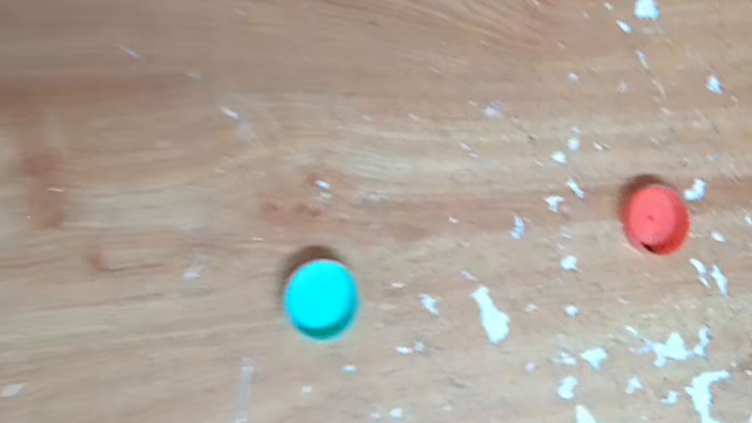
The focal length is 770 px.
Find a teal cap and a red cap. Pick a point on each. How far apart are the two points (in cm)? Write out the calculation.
Teal cap: at (322, 300), depth ≈ 27.5 cm
Red cap: at (653, 217), depth ≈ 31.4 cm
Gap in the image plane ≈ 13.2 cm
Depth gap = 31.4 - 27.5 = 3.9 cm
Straight-line distance = √(gap in the image plane² + depth gap²) = √(13.2² + 3.9²) = 13.8 cm
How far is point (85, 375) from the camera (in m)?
0.26
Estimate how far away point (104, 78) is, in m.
0.28
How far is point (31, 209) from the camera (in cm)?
26.2
